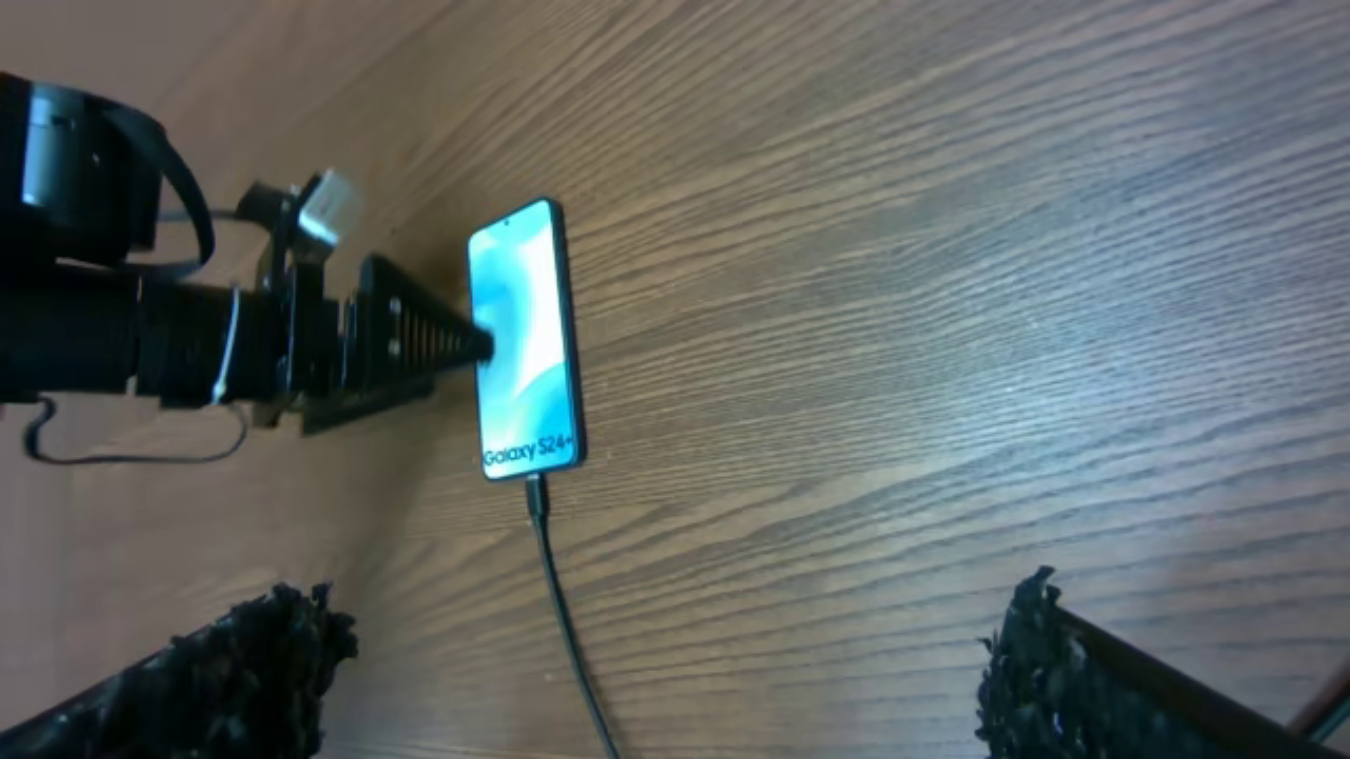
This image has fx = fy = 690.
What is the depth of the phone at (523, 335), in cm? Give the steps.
Physical size: about 15.4 cm
Opposite edges: (514, 211), (534, 470)
Size in the image = sqrt((534 - 514)^2 + (470 - 211)^2) = 260 px
Distance from the camera = focal length * physical size / size in the image = 690 * 15.4 / 260 = 40.9 cm
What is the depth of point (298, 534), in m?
0.515
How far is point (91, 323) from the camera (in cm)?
28.8
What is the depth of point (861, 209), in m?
0.302
